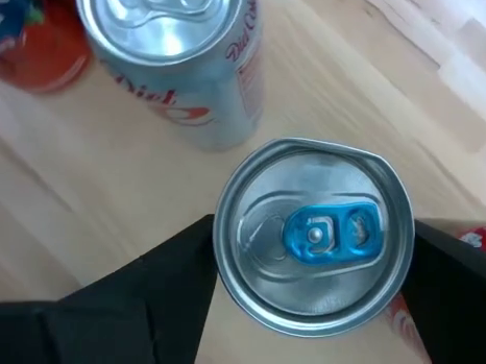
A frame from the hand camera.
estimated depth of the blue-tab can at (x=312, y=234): 8 cm
